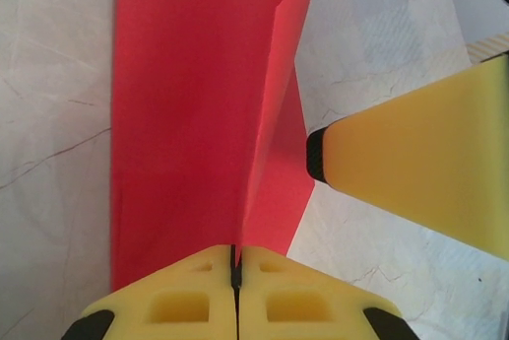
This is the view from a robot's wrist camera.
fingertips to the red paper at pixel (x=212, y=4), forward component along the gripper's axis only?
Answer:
approximately 76 mm
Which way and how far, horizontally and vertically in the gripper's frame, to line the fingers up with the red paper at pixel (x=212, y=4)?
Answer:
left by 8 mm, then up by 49 mm
